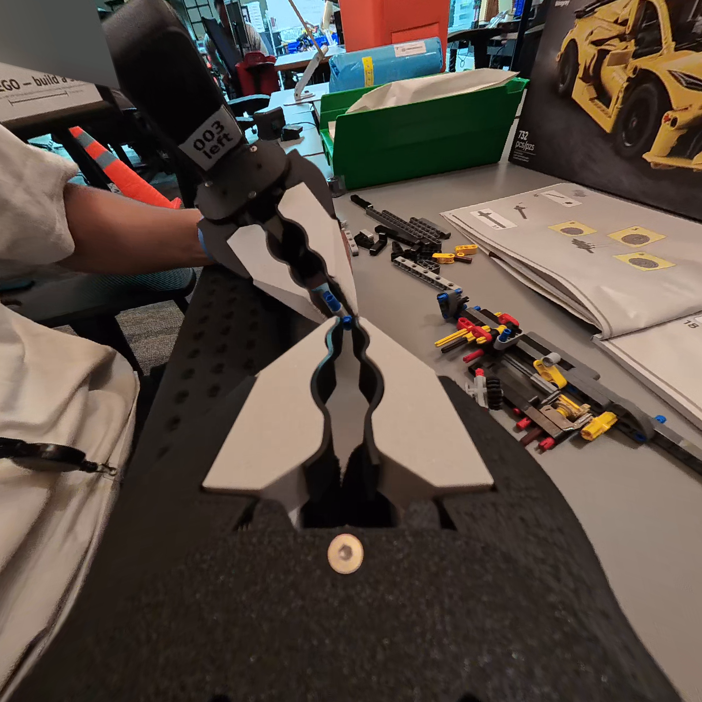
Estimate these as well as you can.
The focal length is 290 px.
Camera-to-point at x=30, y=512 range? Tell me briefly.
Close to 17.1 cm.

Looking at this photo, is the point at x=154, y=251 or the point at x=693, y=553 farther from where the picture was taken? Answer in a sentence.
The farther one is the point at x=154, y=251.

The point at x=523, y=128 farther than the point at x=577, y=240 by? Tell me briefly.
Looks like 13.9 cm.

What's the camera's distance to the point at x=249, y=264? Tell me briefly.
Estimated at 18.6 cm.

